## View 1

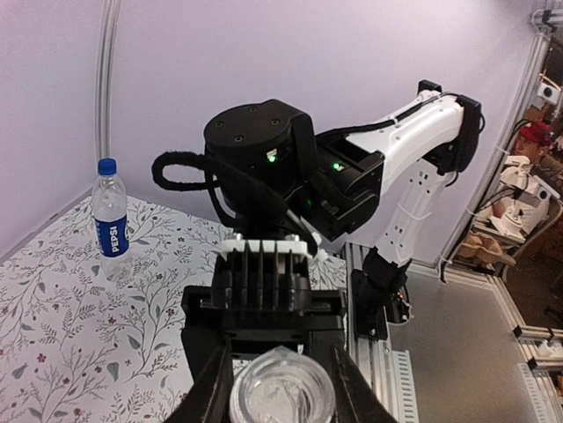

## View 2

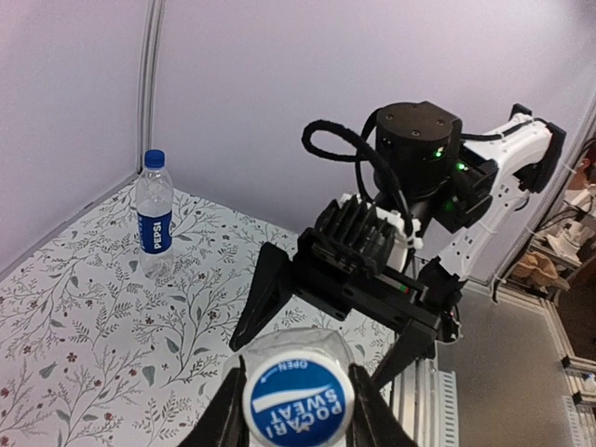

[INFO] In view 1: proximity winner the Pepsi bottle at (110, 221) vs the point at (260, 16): The Pepsi bottle at (110, 221)
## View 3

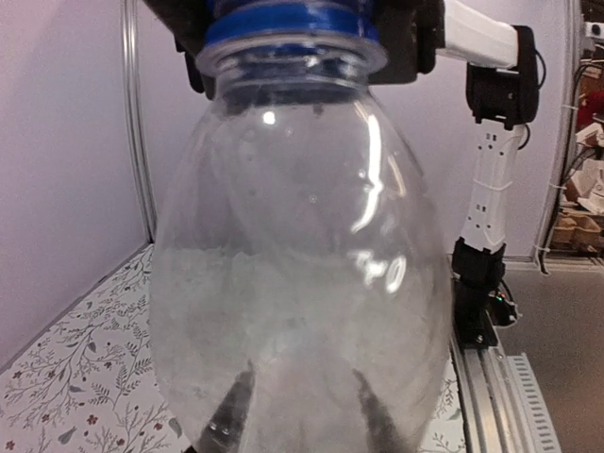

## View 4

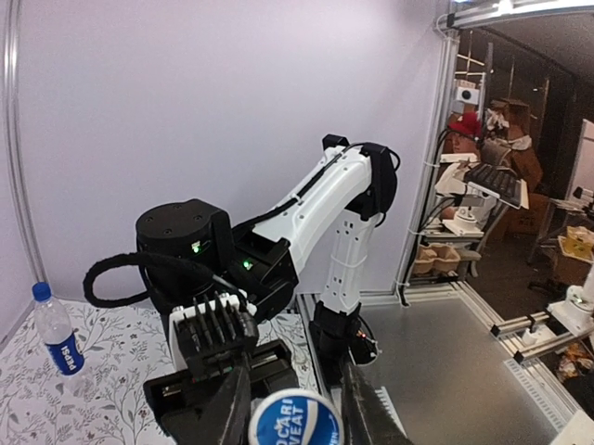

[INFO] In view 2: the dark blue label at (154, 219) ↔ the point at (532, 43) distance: 30.7 in
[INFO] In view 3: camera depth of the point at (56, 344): 17.0 in
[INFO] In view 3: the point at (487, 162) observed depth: 15.2 in
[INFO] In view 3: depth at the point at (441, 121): 23.7 in
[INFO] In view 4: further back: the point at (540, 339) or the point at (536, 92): The point at (536, 92)
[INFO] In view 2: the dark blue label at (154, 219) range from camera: 17.9 in
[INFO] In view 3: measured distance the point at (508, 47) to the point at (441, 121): 12.9 in
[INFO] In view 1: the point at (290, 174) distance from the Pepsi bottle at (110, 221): 14.6 in
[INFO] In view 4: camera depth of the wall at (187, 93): 23.6 in
